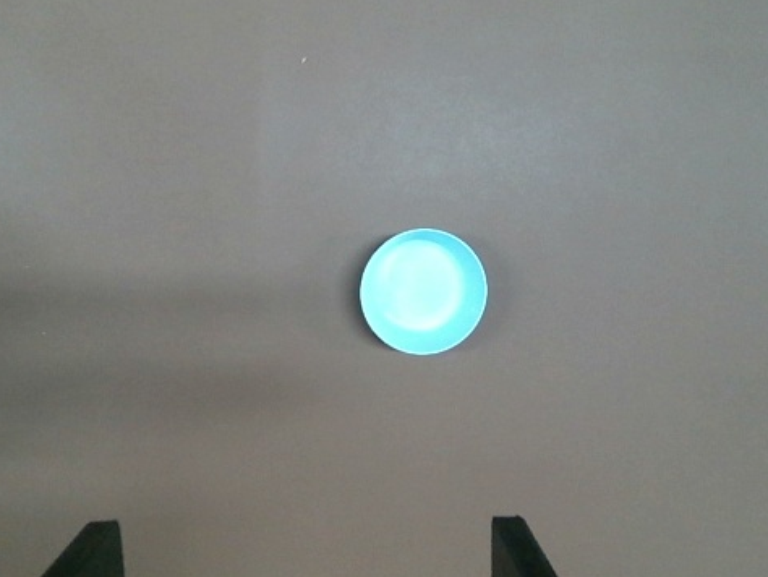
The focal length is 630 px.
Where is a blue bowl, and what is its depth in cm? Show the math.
Position in the image: (422, 286)
Edges: (360, 291), (486, 291)
Span in pixels = 486 - 360 = 126 px
Physical span: about 12.2 cm
Depth = focal length * physical span / span in pixels = 630 * 12.2 / 126 = 61.0 cm
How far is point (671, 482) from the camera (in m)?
0.675
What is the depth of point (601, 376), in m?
0.657
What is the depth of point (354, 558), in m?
0.674
